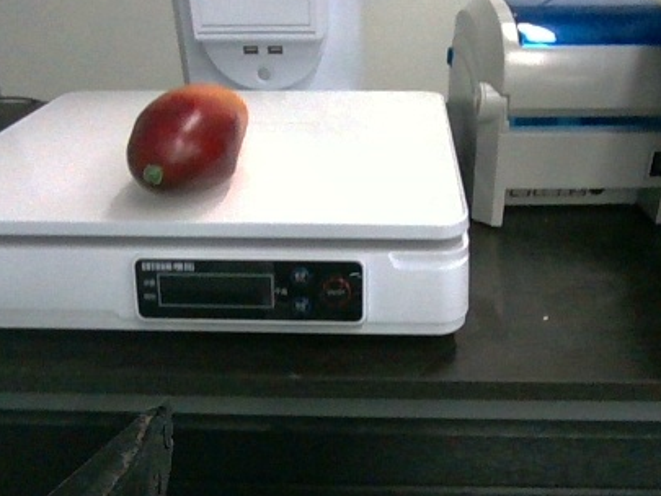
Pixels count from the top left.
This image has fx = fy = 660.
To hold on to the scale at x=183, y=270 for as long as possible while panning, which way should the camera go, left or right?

left

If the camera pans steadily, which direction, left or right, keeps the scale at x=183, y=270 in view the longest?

left

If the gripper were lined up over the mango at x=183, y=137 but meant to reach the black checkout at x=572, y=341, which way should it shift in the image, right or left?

right

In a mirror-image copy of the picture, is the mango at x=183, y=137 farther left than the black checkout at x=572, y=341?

no

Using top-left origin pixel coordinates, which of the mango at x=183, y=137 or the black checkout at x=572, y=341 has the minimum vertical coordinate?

the mango

